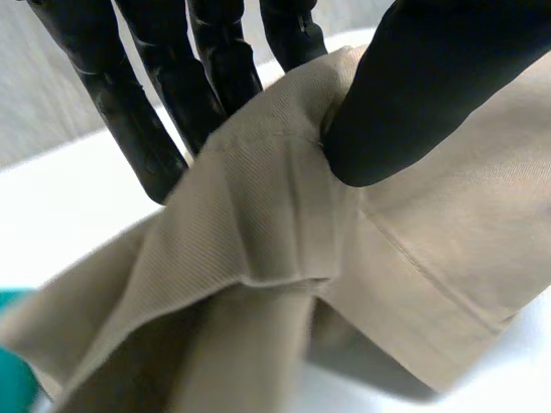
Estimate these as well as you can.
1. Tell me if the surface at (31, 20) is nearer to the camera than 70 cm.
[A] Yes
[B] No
A
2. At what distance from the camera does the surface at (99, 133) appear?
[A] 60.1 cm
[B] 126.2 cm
A
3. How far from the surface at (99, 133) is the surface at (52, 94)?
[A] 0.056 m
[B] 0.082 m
B
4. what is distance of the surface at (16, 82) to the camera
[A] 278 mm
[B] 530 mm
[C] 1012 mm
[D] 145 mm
B
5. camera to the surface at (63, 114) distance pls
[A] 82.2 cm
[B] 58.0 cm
B
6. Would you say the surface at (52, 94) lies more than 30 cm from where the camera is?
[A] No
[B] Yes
B
